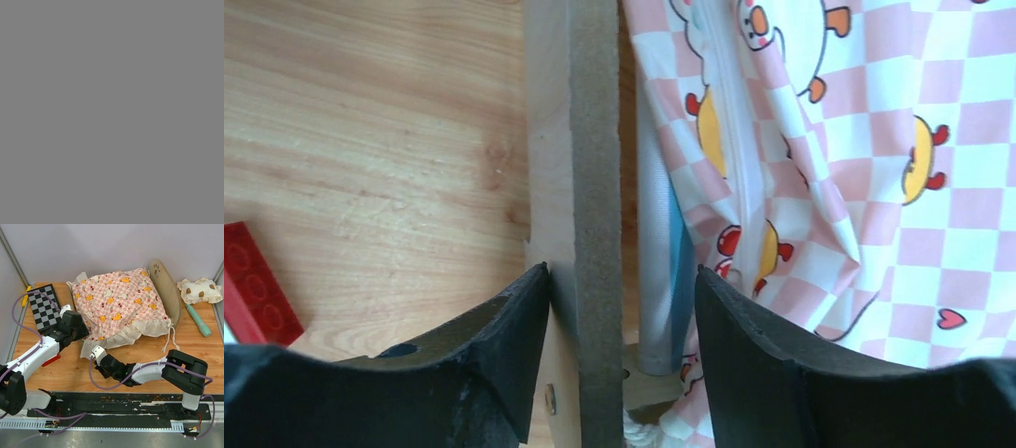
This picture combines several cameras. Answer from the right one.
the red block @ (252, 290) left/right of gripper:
left
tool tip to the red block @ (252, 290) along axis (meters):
0.013
